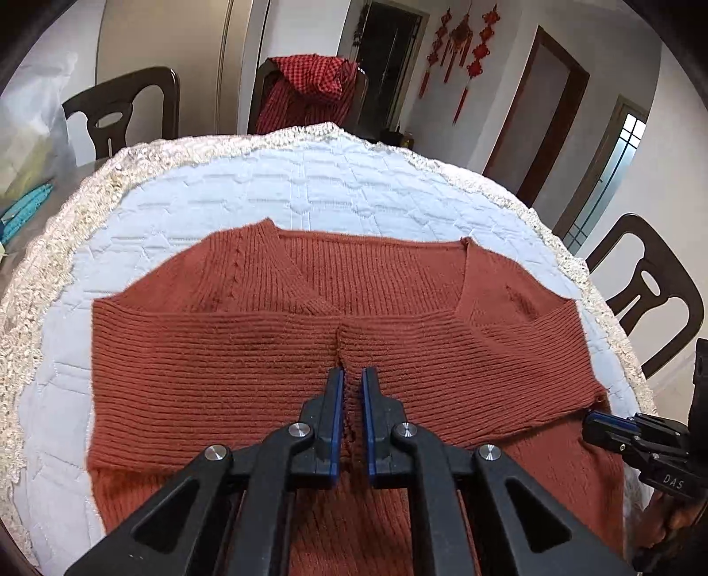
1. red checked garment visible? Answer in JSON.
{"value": true}
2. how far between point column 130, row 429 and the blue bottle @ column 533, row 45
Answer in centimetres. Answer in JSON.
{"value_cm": null}
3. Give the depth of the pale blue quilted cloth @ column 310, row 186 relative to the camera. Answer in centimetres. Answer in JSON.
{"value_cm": 27.3}
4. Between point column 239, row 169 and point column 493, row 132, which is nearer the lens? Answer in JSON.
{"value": "point column 239, row 169"}
